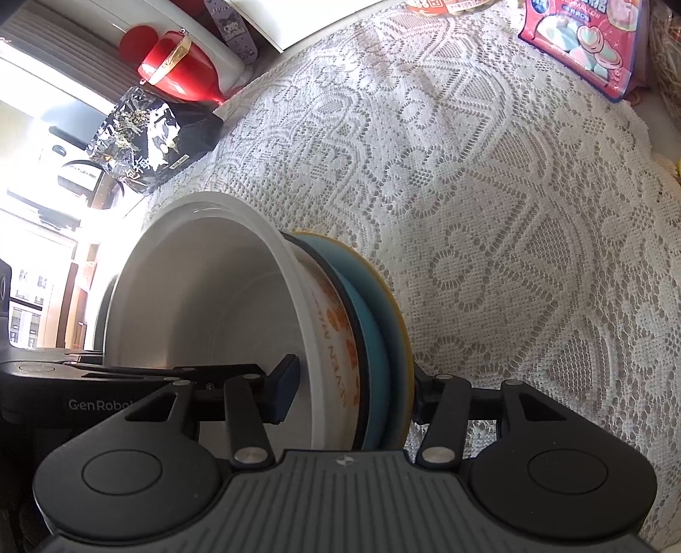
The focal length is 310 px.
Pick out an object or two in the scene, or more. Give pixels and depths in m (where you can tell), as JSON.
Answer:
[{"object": "orange-printed bowl", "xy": [336, 335]}, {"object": "red container", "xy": [178, 68], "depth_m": 0.969}]

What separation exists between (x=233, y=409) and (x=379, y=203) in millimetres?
184

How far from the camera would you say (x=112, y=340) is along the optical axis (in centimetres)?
12.4

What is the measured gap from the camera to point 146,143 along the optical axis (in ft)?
1.234

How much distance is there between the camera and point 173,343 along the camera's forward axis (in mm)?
149

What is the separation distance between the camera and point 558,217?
15.5cm

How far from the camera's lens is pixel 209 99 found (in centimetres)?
122.7

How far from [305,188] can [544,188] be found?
194 mm

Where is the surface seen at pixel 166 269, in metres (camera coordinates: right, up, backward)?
(-0.084, 0.008, -0.133)

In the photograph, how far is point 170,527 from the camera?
0.033m

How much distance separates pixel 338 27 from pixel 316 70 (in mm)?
1282

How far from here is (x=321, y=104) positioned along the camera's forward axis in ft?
0.978

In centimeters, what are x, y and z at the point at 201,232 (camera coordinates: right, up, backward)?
(-6.1, 2.3, -12.4)

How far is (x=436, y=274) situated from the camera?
0.189 meters

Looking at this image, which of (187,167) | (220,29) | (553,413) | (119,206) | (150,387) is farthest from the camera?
(119,206)

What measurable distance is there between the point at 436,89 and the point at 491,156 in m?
0.092

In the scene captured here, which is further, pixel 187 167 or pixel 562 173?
pixel 187 167

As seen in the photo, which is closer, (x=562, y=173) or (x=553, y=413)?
(x=553, y=413)
